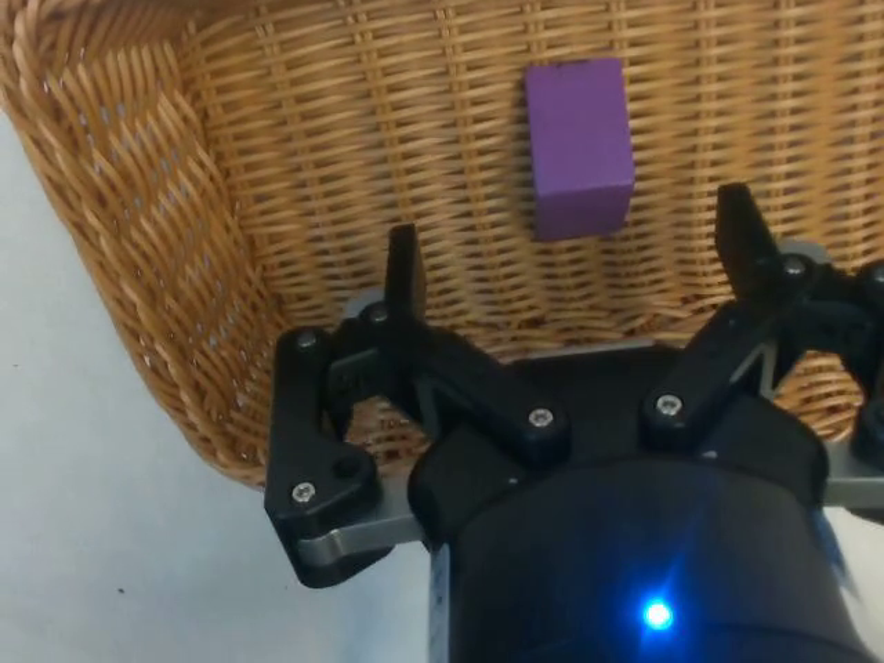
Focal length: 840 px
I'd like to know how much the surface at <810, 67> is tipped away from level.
2°

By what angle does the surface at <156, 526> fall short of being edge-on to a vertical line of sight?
90°

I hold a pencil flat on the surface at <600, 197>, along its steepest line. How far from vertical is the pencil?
49°

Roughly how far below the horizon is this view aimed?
57°

